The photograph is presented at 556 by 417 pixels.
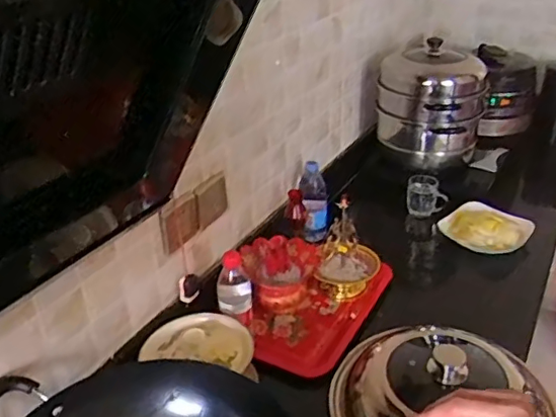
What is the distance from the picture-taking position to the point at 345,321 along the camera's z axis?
3.955 feet

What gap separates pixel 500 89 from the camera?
1.748 meters

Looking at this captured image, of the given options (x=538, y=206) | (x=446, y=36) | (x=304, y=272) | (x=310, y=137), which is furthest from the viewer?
(x=446, y=36)

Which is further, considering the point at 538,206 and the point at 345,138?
the point at 538,206

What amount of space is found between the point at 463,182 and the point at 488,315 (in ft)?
1.413

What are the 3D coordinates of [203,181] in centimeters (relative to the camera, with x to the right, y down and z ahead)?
(-13.8, -5.0, 105.5)

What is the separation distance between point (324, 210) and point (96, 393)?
76.5 cm

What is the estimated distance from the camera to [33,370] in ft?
2.674

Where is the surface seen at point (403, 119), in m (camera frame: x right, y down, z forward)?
(0.352, -0.248, 1.574)

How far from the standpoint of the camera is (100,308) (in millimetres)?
901

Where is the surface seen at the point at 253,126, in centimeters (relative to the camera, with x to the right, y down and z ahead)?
(-5.0, -17.2, 118.7)

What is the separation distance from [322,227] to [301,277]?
9.68 inches

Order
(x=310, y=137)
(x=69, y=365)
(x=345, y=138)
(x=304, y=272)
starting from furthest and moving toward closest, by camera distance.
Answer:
1. (x=345, y=138)
2. (x=310, y=137)
3. (x=304, y=272)
4. (x=69, y=365)

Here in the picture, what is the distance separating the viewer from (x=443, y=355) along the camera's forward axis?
0.898 meters

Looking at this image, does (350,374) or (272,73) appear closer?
(350,374)

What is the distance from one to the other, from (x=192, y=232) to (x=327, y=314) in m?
0.348

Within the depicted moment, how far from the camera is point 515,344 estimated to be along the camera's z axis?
1799mm

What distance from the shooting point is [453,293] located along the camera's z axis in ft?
5.877

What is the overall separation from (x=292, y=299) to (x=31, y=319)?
0.515m

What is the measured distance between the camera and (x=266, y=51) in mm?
1158

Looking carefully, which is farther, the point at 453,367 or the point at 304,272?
the point at 304,272

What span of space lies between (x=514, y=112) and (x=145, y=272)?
1.355m

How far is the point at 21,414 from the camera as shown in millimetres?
777
